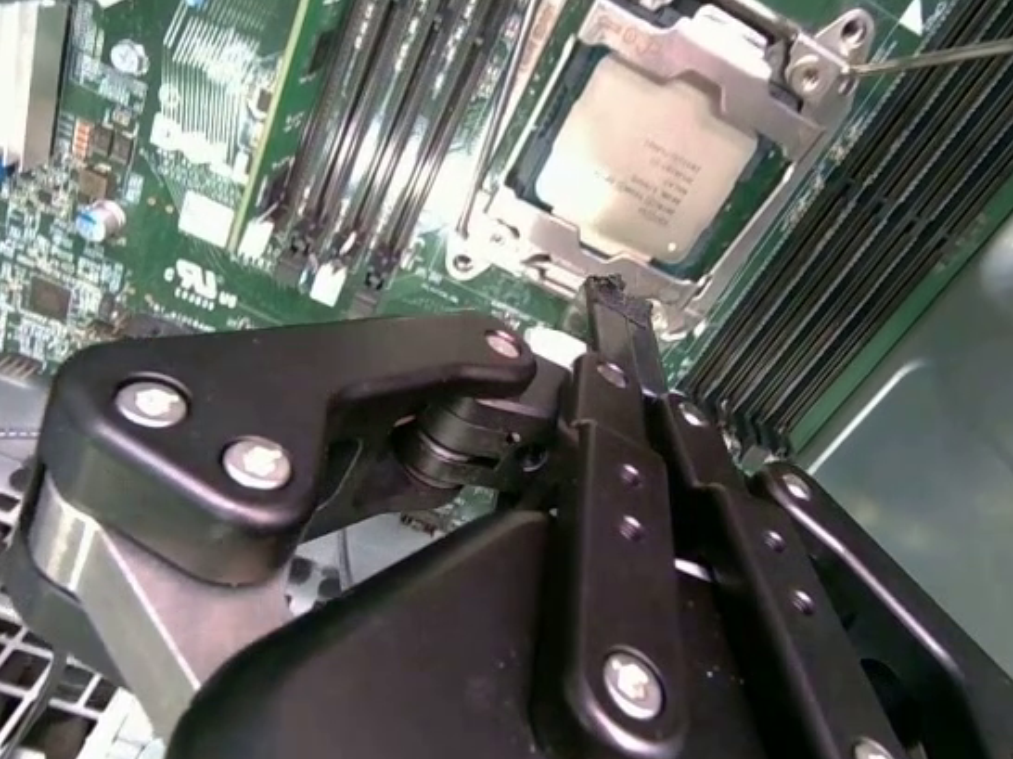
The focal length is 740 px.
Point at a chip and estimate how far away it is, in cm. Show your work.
Position in the image: (646, 162)
Endpoints: (596, 249), (690, 85)
Size in the image = sqrt((690 - 596)^2 + (249 - 85)^2) = 189 px
Physical size ≈ 4.5 cm
Distance = focal length * physical size / size in the image = 740 * 4.5 / 189 = 17.6 cm
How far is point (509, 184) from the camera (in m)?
0.182
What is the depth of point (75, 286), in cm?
20.8
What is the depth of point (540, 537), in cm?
8.7
